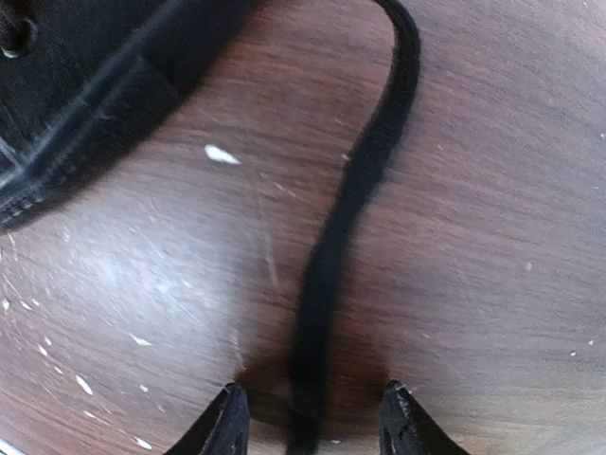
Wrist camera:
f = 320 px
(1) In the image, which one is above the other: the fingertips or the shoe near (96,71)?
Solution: the shoe near (96,71)
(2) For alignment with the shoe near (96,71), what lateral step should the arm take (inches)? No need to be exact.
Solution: left 2 inches
